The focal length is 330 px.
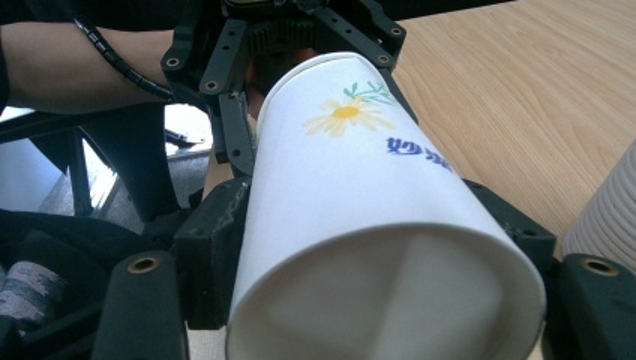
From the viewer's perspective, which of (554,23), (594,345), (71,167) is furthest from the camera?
(71,167)

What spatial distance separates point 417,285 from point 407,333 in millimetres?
13

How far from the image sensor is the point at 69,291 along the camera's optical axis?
0.880 ft

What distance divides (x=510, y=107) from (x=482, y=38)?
16.0cm

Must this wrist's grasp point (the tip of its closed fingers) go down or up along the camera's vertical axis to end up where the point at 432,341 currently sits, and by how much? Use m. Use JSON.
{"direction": "down", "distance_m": 0.028}

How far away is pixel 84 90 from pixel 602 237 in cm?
43.3

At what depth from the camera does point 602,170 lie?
248 millimetres

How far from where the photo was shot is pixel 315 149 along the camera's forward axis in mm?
70

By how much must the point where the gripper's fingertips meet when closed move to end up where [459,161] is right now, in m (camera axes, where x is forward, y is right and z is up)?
(0.161, 0.111, 0.022)

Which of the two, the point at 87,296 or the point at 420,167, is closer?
the point at 420,167

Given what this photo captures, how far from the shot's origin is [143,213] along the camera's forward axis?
0.47 metres

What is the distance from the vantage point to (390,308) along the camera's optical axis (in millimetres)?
65

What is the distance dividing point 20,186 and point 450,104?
4.743ft

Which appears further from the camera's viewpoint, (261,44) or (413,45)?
(413,45)

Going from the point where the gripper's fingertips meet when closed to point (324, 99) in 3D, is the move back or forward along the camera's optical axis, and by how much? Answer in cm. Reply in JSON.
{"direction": "back", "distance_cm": 2.6}

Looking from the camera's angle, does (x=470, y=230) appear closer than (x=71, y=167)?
Yes

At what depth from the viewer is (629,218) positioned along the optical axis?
152 millimetres

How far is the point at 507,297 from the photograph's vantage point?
6.2 cm

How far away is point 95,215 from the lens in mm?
1208

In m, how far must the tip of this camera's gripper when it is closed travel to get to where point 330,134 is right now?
0.04

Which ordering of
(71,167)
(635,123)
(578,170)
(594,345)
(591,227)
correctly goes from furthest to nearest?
1. (71,167)
2. (635,123)
3. (578,170)
4. (591,227)
5. (594,345)

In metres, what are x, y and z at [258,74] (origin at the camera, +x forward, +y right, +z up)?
(0.188, -0.034, 0.061)

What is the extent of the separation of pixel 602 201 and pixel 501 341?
0.15 meters

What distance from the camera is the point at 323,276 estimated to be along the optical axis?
61 millimetres

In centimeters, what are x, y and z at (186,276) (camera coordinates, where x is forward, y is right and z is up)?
(6.6, -2.6, -2.0)

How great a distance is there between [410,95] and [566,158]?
15.5 centimetres

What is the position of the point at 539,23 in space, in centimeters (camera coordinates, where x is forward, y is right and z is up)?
(43.5, 29.8, 21.0)
